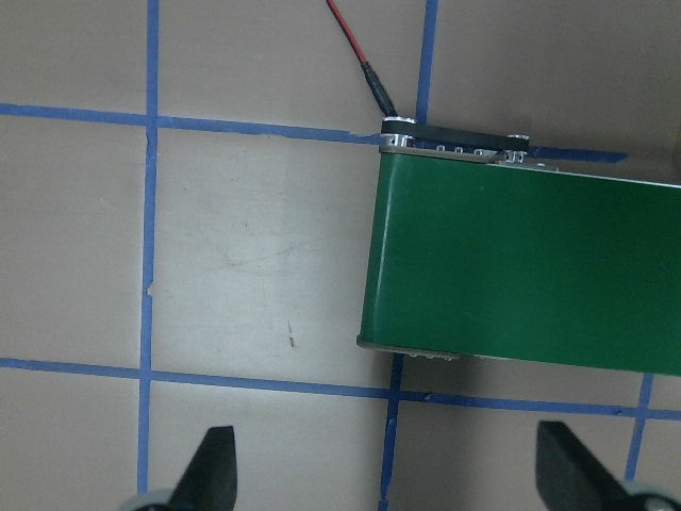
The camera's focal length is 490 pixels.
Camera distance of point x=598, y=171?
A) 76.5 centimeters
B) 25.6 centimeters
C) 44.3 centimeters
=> C) 44.3 centimeters
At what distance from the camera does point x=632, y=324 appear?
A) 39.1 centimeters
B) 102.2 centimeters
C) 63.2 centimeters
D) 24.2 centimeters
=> A) 39.1 centimeters
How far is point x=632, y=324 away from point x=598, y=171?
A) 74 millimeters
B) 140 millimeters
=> B) 140 millimeters
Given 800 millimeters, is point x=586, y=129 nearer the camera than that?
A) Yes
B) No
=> A) Yes
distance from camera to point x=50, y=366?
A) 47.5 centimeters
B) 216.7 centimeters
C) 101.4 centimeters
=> A) 47.5 centimeters
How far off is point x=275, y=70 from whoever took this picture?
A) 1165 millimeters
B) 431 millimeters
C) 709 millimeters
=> B) 431 millimeters
